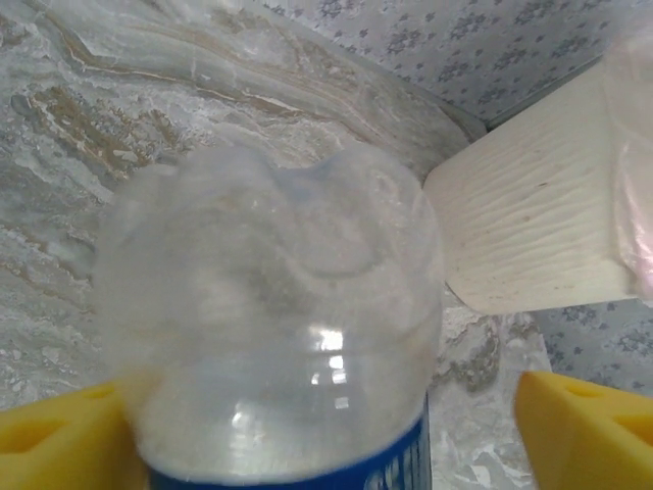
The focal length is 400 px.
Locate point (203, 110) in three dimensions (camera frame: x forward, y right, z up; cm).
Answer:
(34.5, -11.1, 11.7)

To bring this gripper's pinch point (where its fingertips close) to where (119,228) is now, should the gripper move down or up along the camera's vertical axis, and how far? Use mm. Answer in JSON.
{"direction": "up", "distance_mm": 47}

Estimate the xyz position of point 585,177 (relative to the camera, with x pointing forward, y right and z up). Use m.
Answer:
(0.334, 0.214, 0.058)

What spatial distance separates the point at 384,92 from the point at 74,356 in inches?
18.26

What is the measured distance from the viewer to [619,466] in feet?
0.201

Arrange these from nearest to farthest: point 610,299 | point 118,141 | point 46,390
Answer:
point 46,390
point 118,141
point 610,299

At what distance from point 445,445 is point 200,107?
39.9 centimetres

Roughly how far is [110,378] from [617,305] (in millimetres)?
678

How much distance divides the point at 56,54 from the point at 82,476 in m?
0.315

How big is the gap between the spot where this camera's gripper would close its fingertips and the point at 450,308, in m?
0.413

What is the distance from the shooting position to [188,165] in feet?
1.030

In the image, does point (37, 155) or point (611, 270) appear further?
point (611, 270)

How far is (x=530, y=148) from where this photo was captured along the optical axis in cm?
37.2

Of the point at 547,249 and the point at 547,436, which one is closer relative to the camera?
the point at 547,436

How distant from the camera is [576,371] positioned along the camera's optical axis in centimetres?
63.8

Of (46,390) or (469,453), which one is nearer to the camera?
(46,390)

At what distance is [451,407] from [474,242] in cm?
17.9

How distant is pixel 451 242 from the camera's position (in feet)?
1.479

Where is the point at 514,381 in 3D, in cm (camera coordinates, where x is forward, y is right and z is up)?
(52.0, 24.0, -17.7)

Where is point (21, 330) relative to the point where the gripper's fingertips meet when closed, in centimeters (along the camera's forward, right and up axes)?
(13.0, -17.5, -1.3)

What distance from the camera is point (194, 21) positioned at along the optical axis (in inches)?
14.51

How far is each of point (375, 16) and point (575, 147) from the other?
11.89 inches

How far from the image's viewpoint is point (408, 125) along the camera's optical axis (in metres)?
0.549

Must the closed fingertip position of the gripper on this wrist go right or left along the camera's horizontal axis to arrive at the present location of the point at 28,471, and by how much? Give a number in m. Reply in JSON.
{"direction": "left", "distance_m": 0.045}

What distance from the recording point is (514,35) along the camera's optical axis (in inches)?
22.13

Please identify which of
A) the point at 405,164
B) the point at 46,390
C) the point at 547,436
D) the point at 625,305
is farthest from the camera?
the point at 625,305

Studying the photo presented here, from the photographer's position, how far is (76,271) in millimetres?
248
